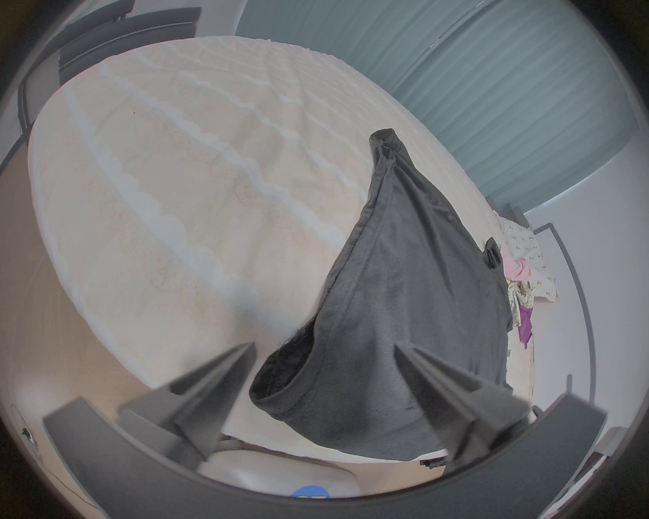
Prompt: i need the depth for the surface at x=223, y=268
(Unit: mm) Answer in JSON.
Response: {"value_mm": 94}

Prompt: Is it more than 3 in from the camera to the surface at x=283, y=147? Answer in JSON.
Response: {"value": true}

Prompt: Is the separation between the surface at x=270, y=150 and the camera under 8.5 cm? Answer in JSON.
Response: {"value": false}

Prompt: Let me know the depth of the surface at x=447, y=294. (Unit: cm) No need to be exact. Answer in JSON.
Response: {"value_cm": 19}

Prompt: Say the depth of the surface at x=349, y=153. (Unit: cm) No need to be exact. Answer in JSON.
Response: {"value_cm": 20}

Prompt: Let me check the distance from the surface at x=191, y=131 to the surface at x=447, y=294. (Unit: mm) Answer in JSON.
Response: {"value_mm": 322}

